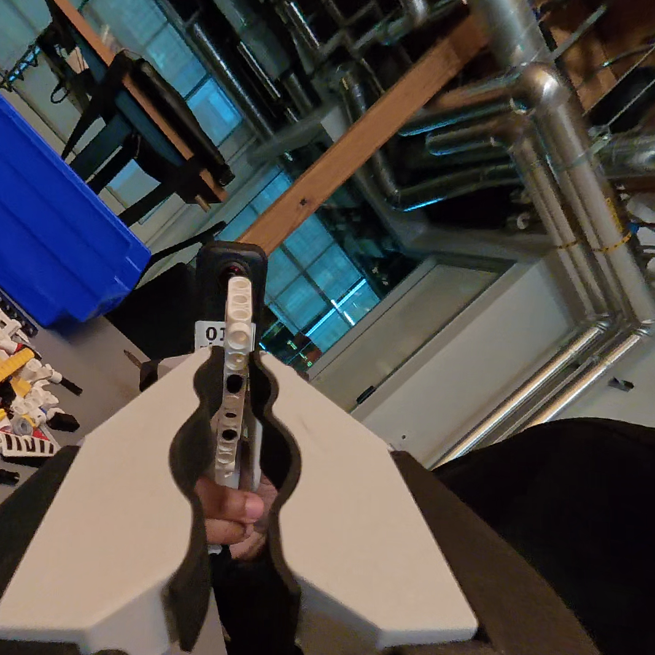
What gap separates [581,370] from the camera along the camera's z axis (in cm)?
318.5

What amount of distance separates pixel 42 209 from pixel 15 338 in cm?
11.5

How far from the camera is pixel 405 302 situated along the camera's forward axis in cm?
430.2

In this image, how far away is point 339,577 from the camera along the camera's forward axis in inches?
2.65

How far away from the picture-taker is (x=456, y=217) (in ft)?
14.779

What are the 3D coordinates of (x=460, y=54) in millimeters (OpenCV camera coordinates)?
(680, -1436, 3128)

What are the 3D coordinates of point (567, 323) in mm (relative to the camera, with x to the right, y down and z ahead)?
(1511, 30, 3549)

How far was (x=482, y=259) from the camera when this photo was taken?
3895mm

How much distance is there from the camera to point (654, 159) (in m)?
2.583

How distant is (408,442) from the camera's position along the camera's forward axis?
3284 millimetres

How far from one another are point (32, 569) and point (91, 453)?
2.7 cm

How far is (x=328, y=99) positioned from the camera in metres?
4.725

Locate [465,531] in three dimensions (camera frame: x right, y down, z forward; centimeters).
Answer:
(2.1, 3.3, 7.9)

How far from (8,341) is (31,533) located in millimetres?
260

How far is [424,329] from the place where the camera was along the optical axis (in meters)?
3.817
